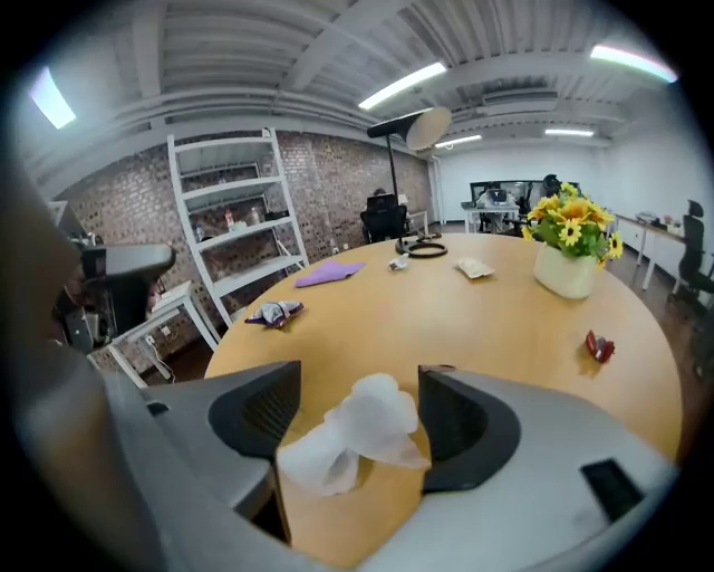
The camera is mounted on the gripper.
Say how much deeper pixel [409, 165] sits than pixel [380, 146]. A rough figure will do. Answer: ~1.0 metres
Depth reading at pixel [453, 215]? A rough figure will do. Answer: ~5.2 metres
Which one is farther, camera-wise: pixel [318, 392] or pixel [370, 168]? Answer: Pixel [370, 168]
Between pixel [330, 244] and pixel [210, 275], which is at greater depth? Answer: Pixel [330, 244]
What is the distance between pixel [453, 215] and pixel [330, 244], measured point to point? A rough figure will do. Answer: ~4.9 metres
